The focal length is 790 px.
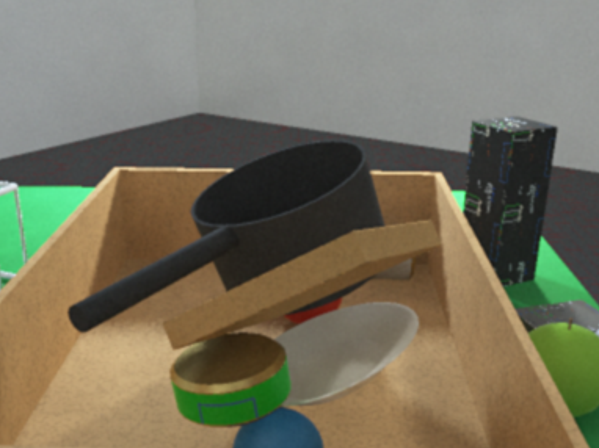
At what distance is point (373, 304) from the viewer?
66.2 cm

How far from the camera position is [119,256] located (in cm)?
97.0

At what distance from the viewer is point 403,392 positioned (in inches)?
27.55

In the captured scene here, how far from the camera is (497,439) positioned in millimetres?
593

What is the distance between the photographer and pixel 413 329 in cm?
58.6

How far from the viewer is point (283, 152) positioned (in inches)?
31.81

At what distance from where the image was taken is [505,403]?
1.886 ft

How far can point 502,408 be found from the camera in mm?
584

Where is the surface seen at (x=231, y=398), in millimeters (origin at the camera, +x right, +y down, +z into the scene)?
(-46, 118, 520)

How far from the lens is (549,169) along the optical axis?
0.92m
